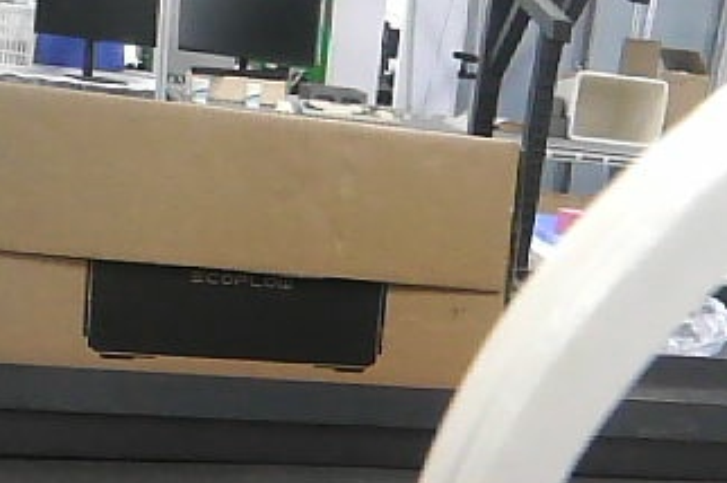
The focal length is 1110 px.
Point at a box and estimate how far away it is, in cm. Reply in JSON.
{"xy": [118, 231], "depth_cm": 89.5}
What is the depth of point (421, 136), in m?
0.926
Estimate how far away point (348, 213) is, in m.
0.927
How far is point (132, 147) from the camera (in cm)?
88.0
